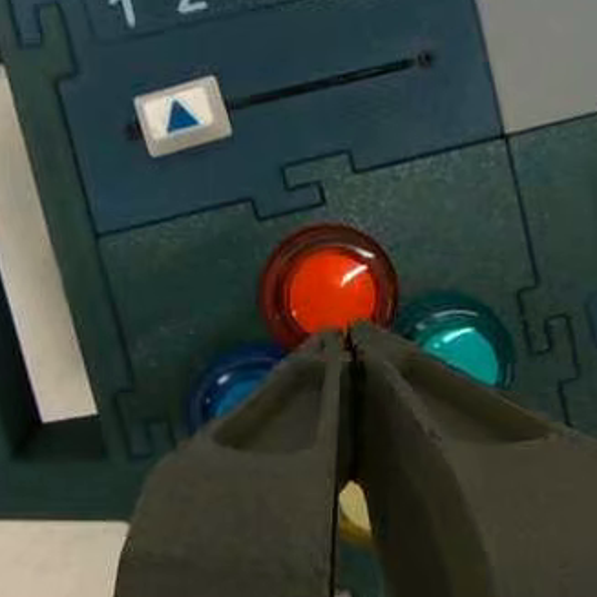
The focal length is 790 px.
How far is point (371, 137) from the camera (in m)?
0.186
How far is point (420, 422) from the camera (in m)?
0.094
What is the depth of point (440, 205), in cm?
18.8
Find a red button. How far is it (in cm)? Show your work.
Position in the image: (331, 283)
Edges: (260, 296), (391, 267)
Size in pixels = √((391 − 260)² + (296 − 267)²) = 134 px
True size ≈ 3.1 cm
Depth = focal length × true size ÷ size in pixels = 790 × 3.1 ÷ 134 = 18.3 cm
